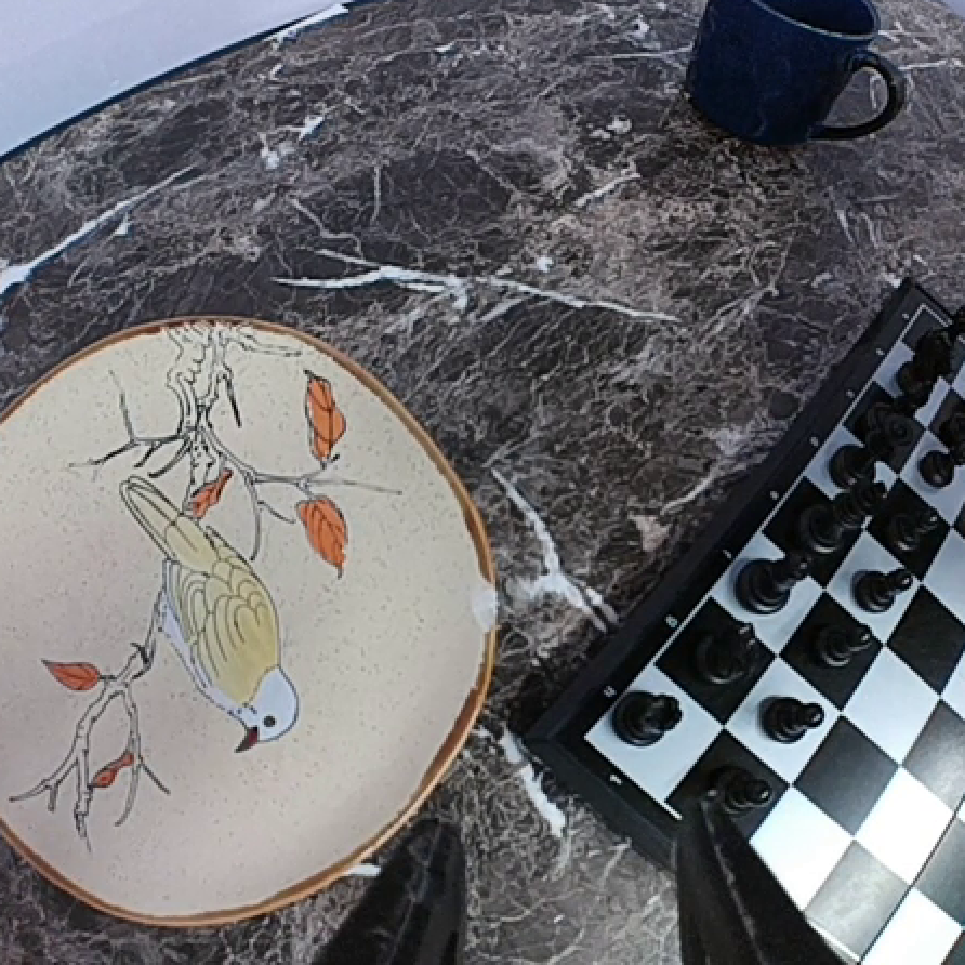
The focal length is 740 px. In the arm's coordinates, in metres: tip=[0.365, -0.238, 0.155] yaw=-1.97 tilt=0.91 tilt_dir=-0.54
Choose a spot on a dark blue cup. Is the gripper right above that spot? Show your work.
Dark blue cup: pixel (786, 31)
Spot straight below the gripper: (488, 821)
Error right in the picture: about 0.121 m
Error up in the picture: about 0.323 m
Picture right, in the arm's axes = (cos(yaw), sin(yaw)) = (cos(-1.97), sin(-1.97)) = (-0.389, -0.921)
Picture up, in the arm's axes = (-sin(yaw), cos(yaw)) = (0.921, -0.389)
Move = error right * picture right + error up * picture up = 0.121 * (-0.389, -0.921) + 0.323 * (0.921, -0.389) = (0.250, -0.237) m
Goal = tip + move = (0.365, -0.238) + (0.250, -0.237) = (0.615, -0.475) m
Length of the move = sqrt(0.250^2 + (-0.237)^2) = 0.344 m
Lined up (within 0.02 m)? 0.344 >= 0.02, so no
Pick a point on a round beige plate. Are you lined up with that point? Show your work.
Round beige plate: pixel (206, 598)
Spot straight below the gripper: (488, 821)
Error right in the picture: about -0.096 m
Error up in the picture: about 0.065 m
Picture right, in the arm's axes = (cos(yaw), sin(yaw)) = (cos(-1.97), sin(-1.97)) = (-0.389, -0.921)
Picture up, in the arm's axes = (-sin(yaw), cos(yaw)) = (0.921, -0.389)
Move = error right * picture right + error up * picture up = -0.096 * (-0.389, -0.921) + 0.065 * (0.921, -0.389) = (0.097, 0.063) m
Goal = tip + move = (0.365, -0.238) + (0.097, 0.063) = (0.462, -0.175) m
Length of the move = sqrt(0.097^2 + 0.063^2) = 0.116 m
Lined up (within 0.02 m)? 0.116 >= 0.02, so no
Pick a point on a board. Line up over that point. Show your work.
Board: pixel (927, 821)
Spot straight below the gripper: (488, 821)
Error right in the picture: about 0.153 m
Error up in the picture: about -0.013 m
Picture right, in the arm's axes = (cos(yaw), sin(yaw)) = (cos(-1.97), sin(-1.97)) = (-0.389, -0.921)
Picture up, in the arm's axes = (-sin(yaw), cos(yaw)) = (0.921, -0.389)
Move = error right * picture right + error up * picture up = 0.153 * (-0.389, -0.921) + (-0.013) * (0.921, -0.389) = (-0.071, -0.136) m
Goal = tip + move = (0.365, -0.238) + (-0.071, -0.136) = (0.294, -0.374) m
Length of the move = sqrt((-0.071)^2 + (-0.136)^2) = 0.153 m
Lined up to begin with (within 0.02 m)? 0.153 >= 0.02, so no
